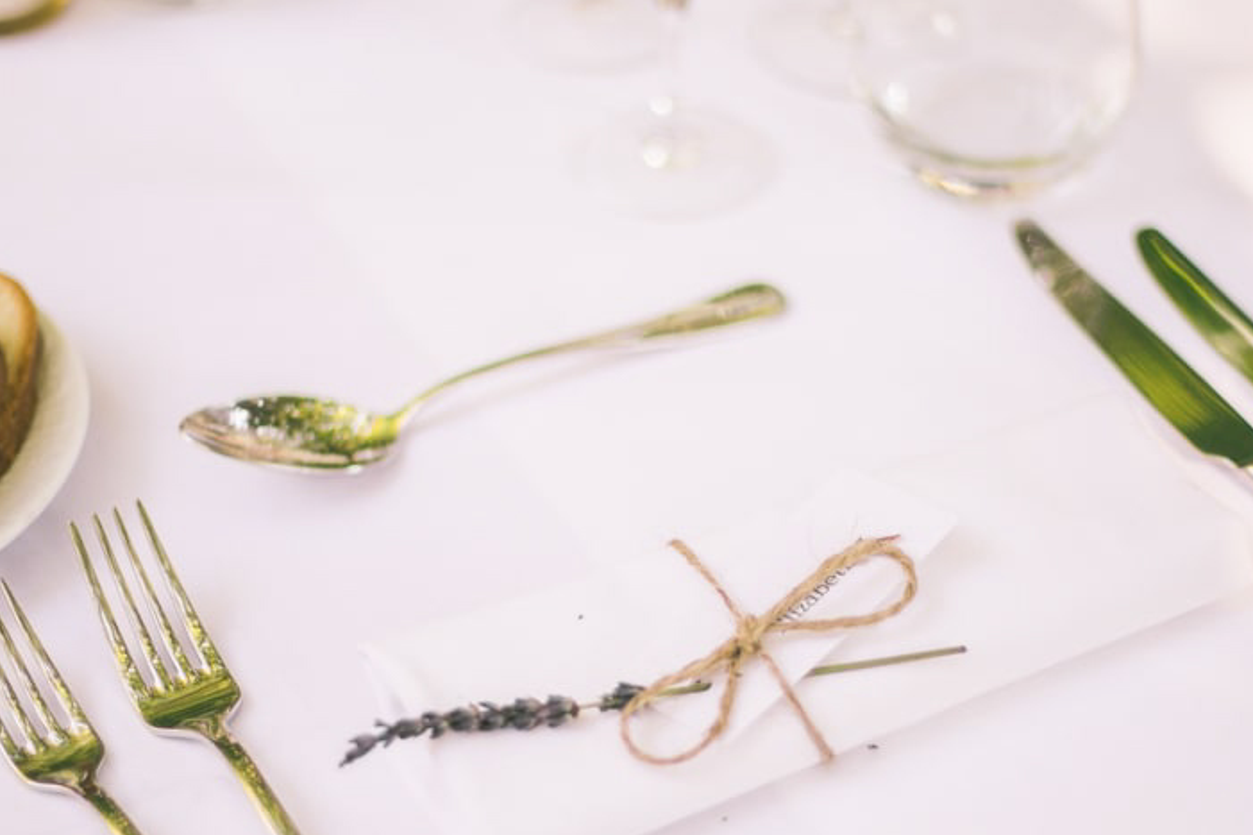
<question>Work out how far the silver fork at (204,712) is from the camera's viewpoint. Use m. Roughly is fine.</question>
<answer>0.50 meters</answer>
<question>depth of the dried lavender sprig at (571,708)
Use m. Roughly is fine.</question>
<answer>0.47 meters</answer>
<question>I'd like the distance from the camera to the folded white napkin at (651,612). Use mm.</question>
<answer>500 millimeters</answer>
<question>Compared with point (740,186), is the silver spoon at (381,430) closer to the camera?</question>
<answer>Yes</answer>
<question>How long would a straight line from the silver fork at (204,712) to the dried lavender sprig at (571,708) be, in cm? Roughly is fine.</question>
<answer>9 centimeters</answer>
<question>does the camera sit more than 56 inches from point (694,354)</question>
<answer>No</answer>
